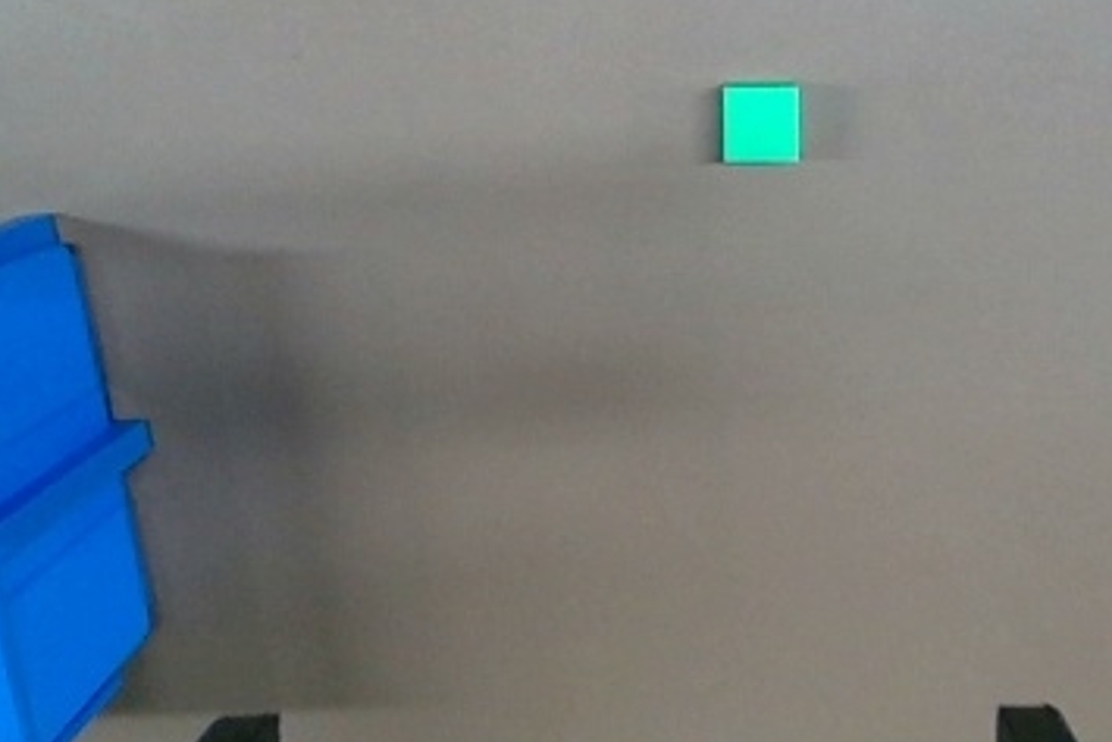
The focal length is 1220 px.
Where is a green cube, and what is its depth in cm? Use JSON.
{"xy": [765, 111], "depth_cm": 55.7}
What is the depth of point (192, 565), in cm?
66.8
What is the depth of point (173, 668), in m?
0.685
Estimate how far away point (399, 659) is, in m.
0.676
